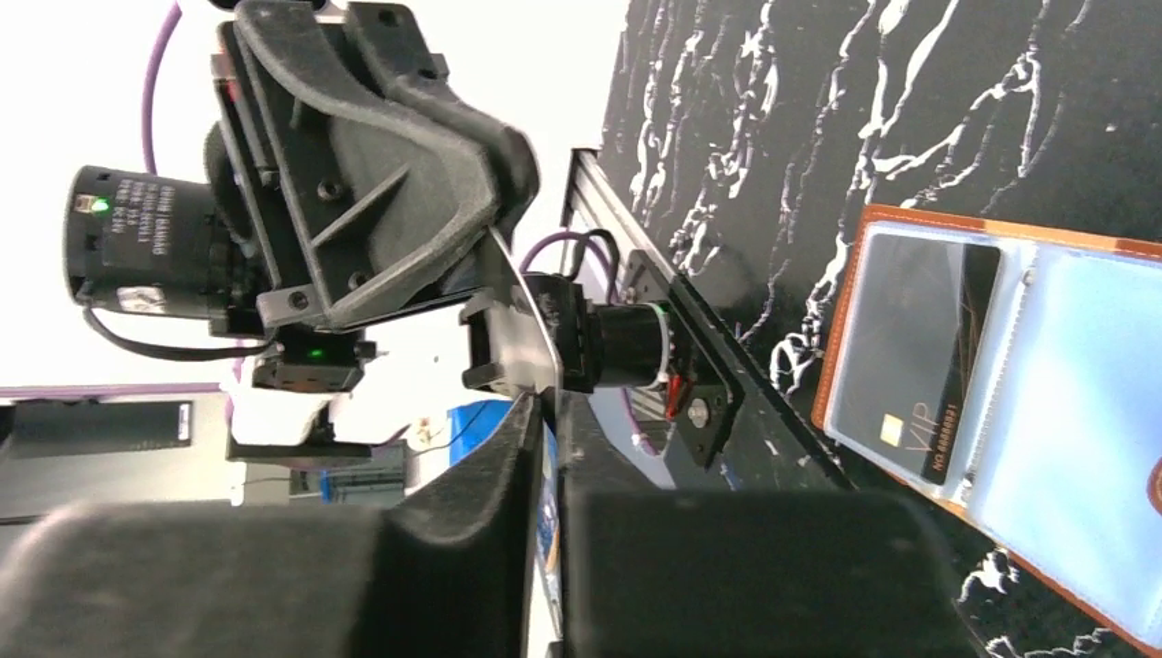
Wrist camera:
Of the dark card at (x=925, y=284) and the card holder at (x=1035, y=325), the shallower in depth is the card holder.
Physically, the dark card at (x=925, y=284) is about 0.085 meters in length.
